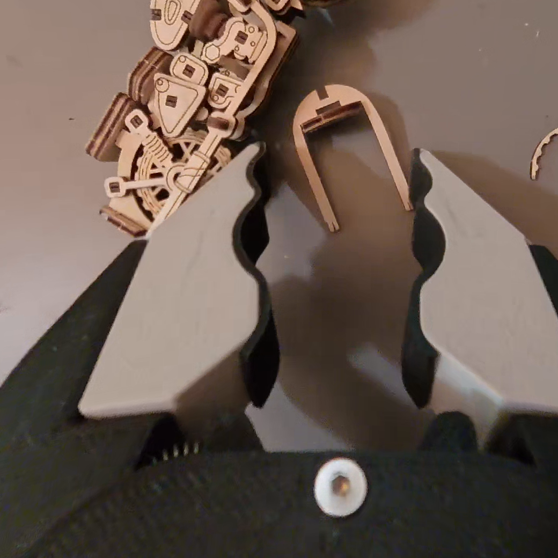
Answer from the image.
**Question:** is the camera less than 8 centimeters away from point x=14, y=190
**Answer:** No

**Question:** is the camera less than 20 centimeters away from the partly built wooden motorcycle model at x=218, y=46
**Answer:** Yes

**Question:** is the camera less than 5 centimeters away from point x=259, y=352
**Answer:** No

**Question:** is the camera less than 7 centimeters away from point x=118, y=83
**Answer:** No

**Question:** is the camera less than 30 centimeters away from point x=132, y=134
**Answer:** Yes

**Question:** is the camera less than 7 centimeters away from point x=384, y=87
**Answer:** No

